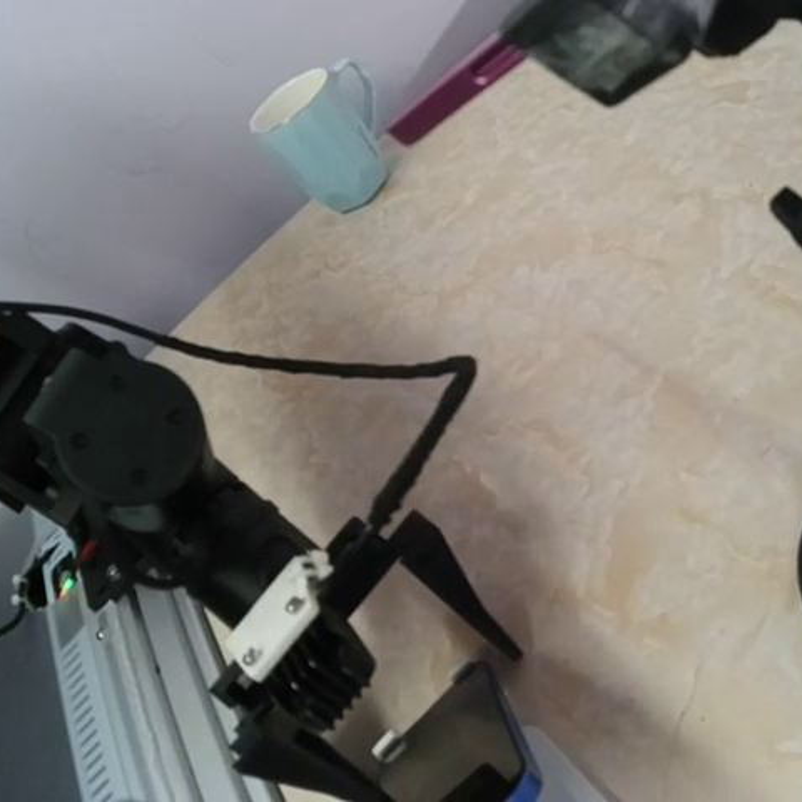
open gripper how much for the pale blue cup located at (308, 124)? ~12 centimeters
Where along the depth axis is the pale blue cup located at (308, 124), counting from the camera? ~66 centimeters
